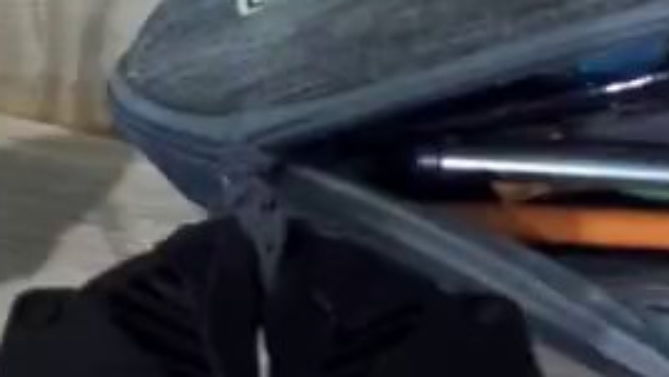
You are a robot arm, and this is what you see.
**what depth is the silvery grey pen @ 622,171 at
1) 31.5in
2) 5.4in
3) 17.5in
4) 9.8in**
4)

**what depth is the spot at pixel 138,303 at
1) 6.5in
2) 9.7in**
1)

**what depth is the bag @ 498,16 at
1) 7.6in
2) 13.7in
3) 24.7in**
1)

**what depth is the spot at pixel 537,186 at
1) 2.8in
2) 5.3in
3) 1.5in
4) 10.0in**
4)

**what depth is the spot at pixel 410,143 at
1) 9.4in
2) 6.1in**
1)

